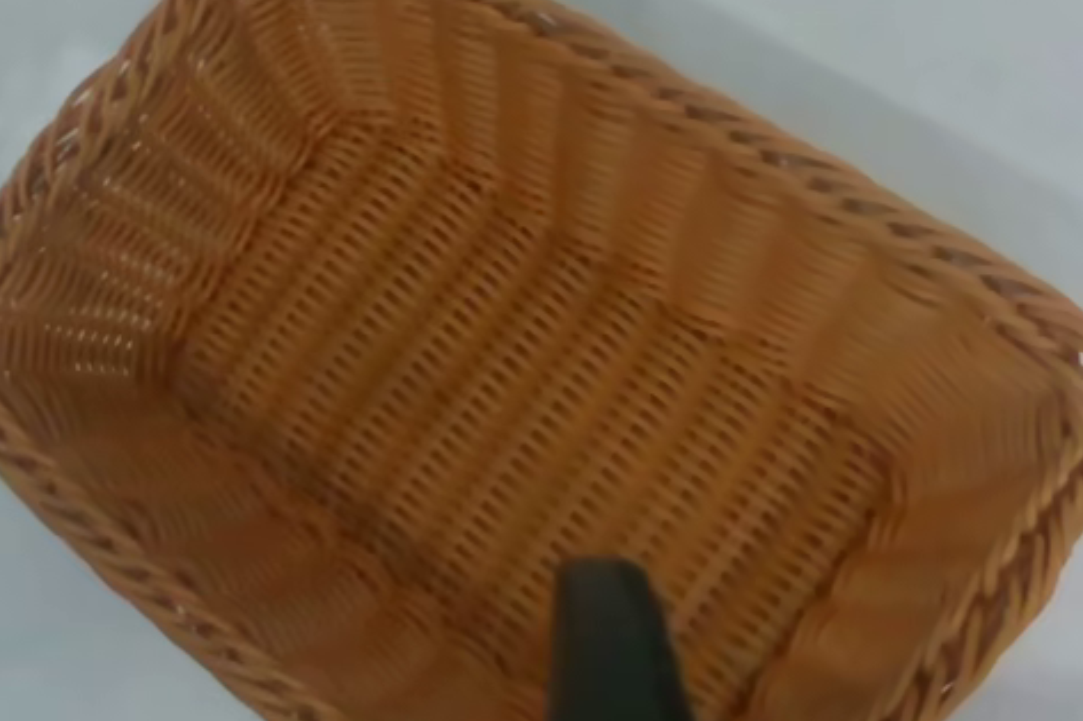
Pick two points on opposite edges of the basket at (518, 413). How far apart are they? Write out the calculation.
True span ≈ 28.9 cm
Edges: (72, 95), (944, 717)
Span in pixels = √((944 - 72)² + (717 - 95)²) = 1071 px
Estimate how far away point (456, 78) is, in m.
0.44
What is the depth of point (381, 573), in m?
0.44
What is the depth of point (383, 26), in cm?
44.1
